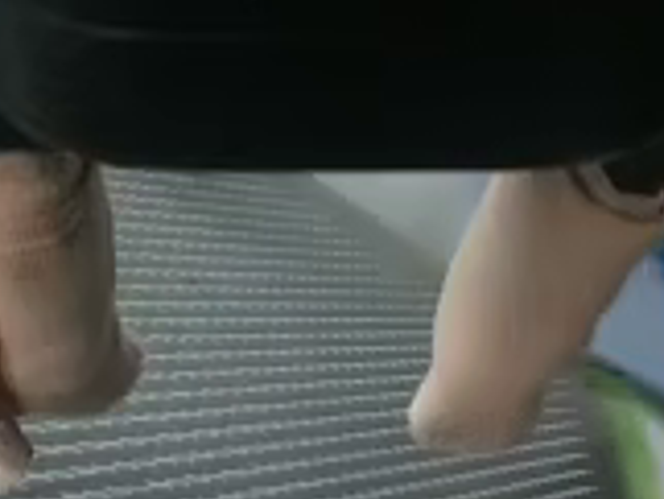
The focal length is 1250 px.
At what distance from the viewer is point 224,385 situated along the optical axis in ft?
2.353

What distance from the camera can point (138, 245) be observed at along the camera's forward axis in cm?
78.2

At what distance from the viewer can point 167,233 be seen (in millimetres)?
815

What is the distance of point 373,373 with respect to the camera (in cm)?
84.6

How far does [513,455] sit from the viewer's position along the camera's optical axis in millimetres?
885

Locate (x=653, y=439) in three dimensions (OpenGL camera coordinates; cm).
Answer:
(26.8, -16.0, -108.0)

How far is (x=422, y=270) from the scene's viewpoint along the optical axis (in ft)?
3.435

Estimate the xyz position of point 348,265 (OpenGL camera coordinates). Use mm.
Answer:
(12, -13, -960)

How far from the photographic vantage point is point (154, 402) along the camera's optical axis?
662 mm

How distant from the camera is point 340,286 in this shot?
919 mm

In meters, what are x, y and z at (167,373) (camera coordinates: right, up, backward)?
(-0.092, -0.069, -0.690)

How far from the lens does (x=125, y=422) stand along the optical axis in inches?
24.83
